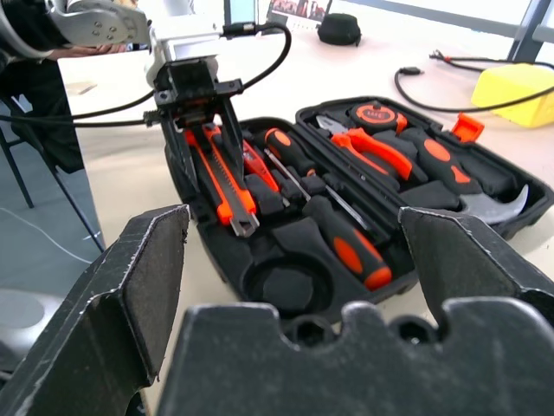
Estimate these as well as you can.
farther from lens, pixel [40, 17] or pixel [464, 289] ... Pixel [40, 17]
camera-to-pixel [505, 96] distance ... 0.458 meters
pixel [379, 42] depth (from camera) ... 0.770 meters
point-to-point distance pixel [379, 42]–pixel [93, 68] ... 0.594 meters
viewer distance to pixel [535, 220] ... 0.270 meters
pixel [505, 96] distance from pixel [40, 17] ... 0.537 meters
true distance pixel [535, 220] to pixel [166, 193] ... 0.311 meters
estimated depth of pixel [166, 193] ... 0.317 meters
